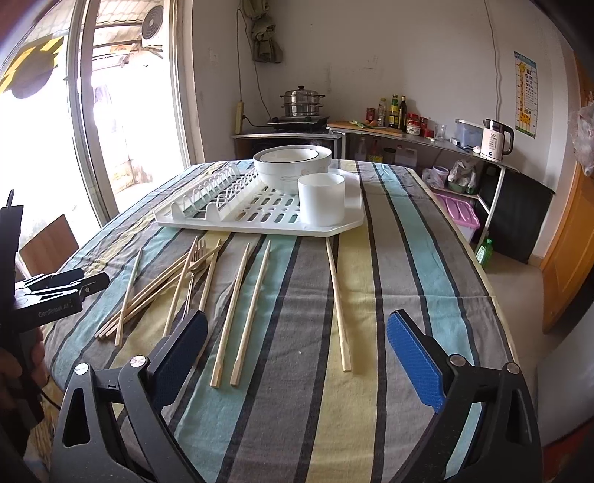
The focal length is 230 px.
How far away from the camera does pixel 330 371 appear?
0.554 feet

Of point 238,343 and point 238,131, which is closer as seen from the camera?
point 238,343

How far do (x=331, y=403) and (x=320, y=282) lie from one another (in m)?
0.135

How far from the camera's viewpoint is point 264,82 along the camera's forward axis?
148.7 centimetres

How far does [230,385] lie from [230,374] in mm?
11

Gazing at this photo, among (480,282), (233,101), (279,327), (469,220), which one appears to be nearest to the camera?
(279,327)

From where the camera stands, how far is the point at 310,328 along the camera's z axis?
0.205 m

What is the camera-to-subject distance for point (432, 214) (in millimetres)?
370

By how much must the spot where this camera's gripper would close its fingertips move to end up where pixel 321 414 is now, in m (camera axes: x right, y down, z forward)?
(0.019, 0.087, 0.009)

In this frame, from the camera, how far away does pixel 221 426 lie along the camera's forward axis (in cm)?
12.8

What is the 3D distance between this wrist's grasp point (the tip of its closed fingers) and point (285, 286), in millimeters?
120

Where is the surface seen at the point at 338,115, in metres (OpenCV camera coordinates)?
(0.322, -0.996, 1.479)

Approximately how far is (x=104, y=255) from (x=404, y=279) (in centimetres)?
48.5

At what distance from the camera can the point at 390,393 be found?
0.146 meters

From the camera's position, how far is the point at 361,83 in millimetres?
1279

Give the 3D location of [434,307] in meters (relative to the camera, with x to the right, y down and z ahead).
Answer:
(0.152, 0.063, 0.210)

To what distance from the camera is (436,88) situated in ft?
3.486

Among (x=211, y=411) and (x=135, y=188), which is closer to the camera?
(x=211, y=411)

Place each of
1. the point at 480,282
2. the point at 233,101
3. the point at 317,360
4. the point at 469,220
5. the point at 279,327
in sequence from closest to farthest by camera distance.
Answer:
the point at 317,360 → the point at 279,327 → the point at 480,282 → the point at 469,220 → the point at 233,101

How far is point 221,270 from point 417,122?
1594mm

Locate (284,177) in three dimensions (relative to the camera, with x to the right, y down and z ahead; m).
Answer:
(-0.019, -0.126, 0.386)

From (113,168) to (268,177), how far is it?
350.8cm

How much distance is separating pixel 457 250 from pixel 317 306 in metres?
0.239

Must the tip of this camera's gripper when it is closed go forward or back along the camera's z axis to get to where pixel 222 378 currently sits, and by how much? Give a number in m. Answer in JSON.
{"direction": "forward", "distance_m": 0.033}

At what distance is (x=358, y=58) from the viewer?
1.172 meters

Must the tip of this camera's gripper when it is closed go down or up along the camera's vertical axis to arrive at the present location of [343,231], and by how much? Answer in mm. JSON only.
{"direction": "up", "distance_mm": 61}

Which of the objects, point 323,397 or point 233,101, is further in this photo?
point 233,101
